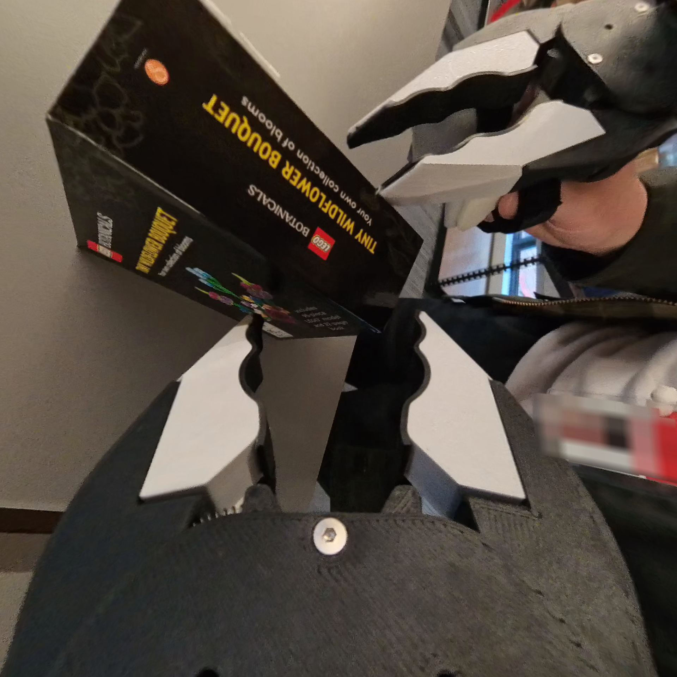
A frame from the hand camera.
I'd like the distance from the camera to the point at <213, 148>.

9.2 cm

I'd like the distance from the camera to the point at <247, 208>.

10.1 cm

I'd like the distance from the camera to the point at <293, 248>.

11.2 cm

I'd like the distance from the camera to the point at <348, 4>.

32.9 cm

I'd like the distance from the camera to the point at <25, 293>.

14.2 cm

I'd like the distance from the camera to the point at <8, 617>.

15.5 cm

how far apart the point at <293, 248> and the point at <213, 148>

4.0 cm

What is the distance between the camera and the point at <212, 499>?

6.3 cm

